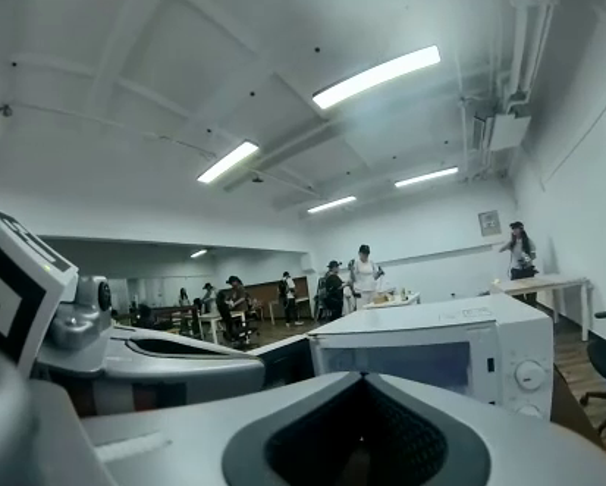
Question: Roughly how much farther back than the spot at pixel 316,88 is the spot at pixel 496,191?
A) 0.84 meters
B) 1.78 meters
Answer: A)

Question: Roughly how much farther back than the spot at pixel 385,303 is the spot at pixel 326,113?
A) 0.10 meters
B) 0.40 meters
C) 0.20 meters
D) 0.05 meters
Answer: B)

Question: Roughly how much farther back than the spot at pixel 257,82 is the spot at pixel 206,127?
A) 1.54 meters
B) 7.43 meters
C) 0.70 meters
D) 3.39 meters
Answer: C)

